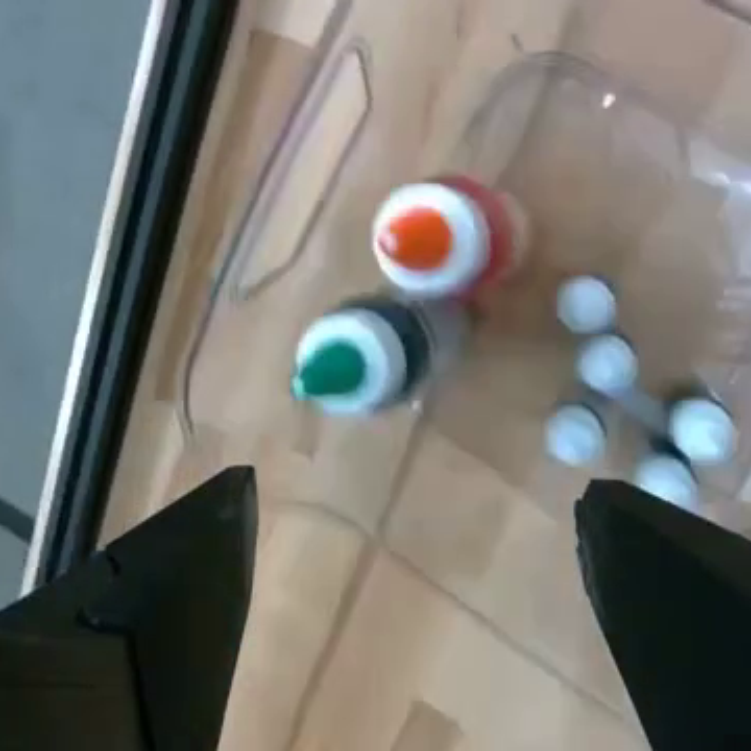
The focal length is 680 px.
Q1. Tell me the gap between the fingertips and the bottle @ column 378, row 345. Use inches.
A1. 3.1 inches.

